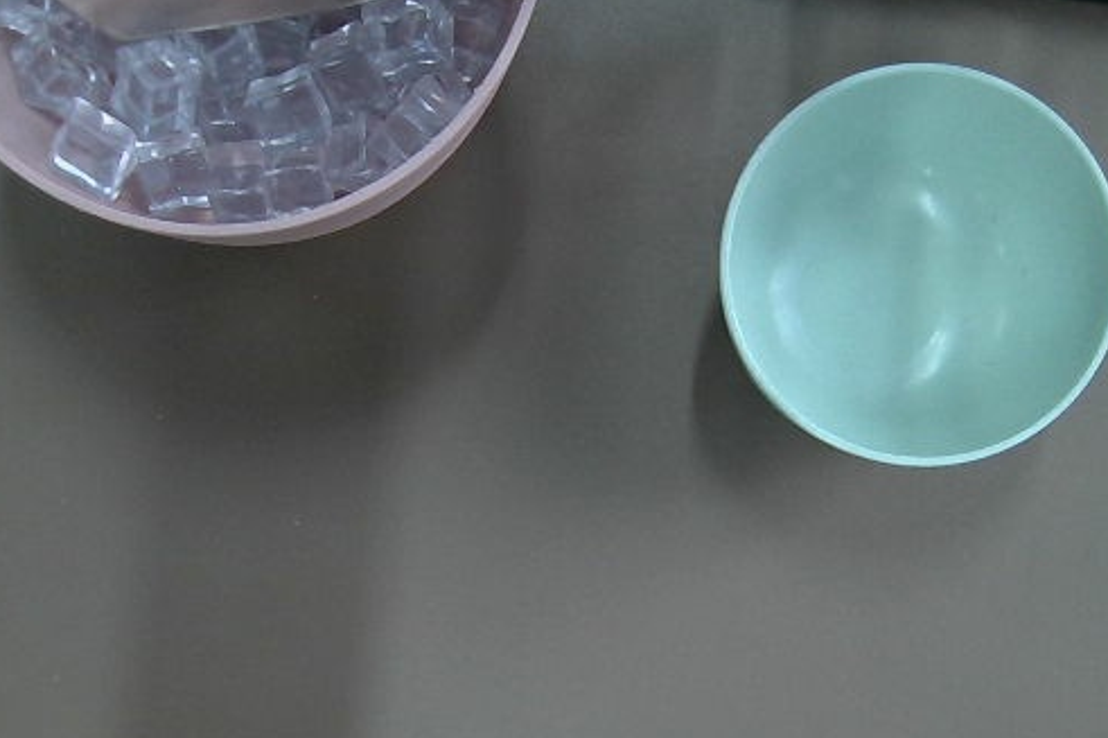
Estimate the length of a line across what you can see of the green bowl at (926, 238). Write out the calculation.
Actual size: about 13.5 cm
Edge pixels: (922, 64), (922, 463)
Size in pixels = 463 - 64 = 399 px
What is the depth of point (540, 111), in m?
0.408
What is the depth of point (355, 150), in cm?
35.1
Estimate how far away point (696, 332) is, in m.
0.407
